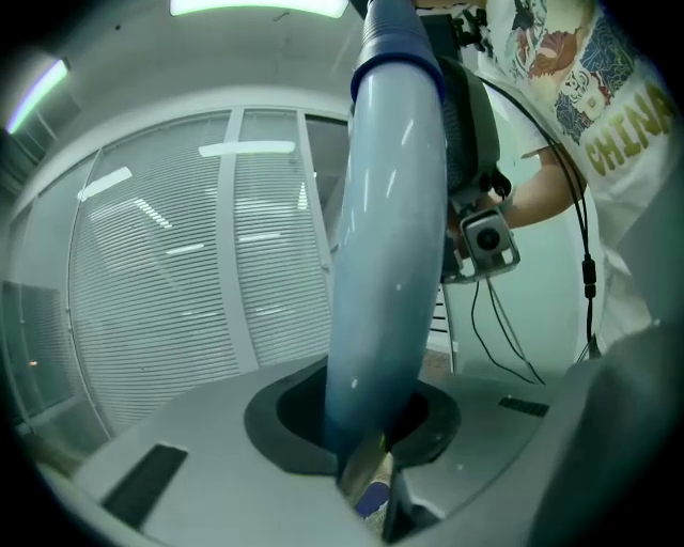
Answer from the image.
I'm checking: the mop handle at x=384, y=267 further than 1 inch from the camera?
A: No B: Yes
B: Yes
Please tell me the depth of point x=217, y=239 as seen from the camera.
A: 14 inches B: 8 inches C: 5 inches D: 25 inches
D: 25 inches
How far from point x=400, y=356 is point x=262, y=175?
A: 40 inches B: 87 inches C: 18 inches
A: 40 inches
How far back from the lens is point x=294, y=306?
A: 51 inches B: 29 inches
B: 29 inches
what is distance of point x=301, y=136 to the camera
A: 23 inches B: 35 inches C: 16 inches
B: 35 inches
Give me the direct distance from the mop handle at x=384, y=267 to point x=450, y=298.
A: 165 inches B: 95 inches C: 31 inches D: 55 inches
D: 55 inches
